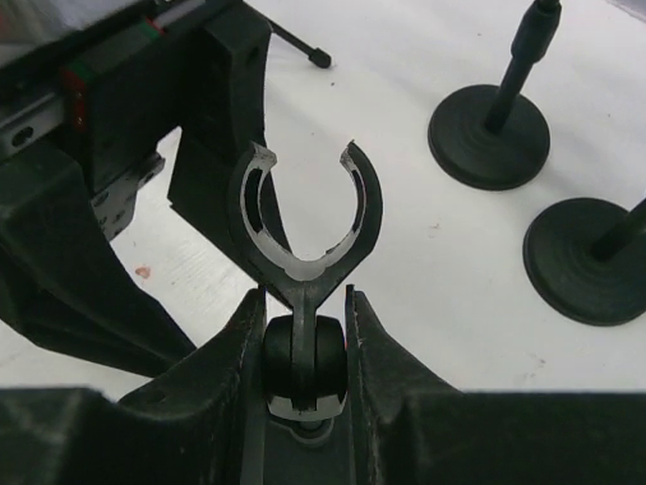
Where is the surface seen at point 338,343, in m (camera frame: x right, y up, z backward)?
(0.004, -0.023, -0.116)

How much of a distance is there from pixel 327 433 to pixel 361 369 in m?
0.28

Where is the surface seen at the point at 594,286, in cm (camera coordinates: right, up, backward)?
(21.2, -3.4, -38.6)

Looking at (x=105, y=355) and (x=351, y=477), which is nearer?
(x=105, y=355)

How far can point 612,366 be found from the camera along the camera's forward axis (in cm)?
37.6

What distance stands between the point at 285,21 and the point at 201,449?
53.6cm

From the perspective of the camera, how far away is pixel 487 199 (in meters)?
0.44

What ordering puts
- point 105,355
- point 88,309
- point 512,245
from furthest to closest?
point 512,245 > point 105,355 > point 88,309

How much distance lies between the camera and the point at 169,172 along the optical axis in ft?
1.48

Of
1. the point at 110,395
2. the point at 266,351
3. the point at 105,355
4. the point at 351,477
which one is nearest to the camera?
the point at 266,351

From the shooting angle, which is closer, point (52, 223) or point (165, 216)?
point (52, 223)

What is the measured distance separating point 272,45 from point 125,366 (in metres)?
0.41

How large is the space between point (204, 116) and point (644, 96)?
48.5 cm

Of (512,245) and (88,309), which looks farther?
(512,245)

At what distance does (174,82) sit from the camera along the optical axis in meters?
0.15

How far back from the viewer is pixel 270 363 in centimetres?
11.5

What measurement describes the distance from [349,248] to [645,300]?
14.21 inches

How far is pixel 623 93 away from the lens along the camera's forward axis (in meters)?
0.48

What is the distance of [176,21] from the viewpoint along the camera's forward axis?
5.57 inches

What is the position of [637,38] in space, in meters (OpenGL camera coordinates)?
(0.332, 0.215, -0.514)

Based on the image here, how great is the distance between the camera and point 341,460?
0.35 m

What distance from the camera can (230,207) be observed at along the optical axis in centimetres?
14.2

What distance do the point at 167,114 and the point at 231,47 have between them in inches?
1.35
